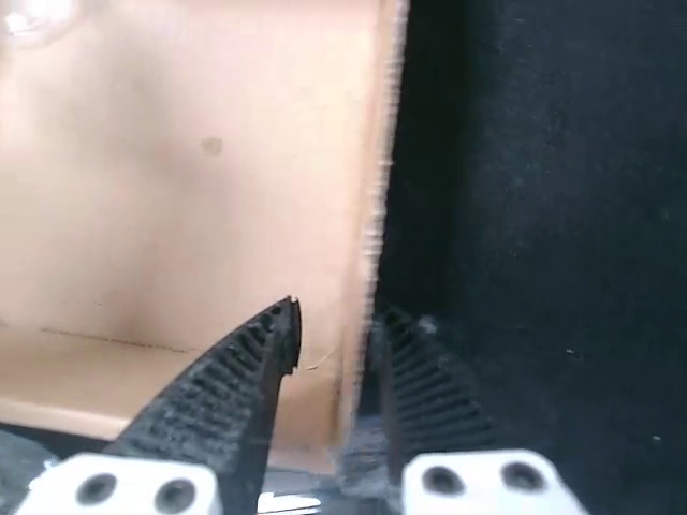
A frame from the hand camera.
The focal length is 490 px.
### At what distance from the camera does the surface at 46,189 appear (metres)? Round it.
Maybe 0.17 metres.

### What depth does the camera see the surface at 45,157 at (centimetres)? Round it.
It's about 17 centimetres away.

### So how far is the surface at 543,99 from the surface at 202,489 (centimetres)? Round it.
Around 14 centimetres, point to point.

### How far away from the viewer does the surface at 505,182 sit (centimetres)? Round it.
The surface at 505,182 sits about 15 centimetres away.

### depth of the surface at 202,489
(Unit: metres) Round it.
It's about 0.07 metres away.

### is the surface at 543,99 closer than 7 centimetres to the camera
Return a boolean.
False

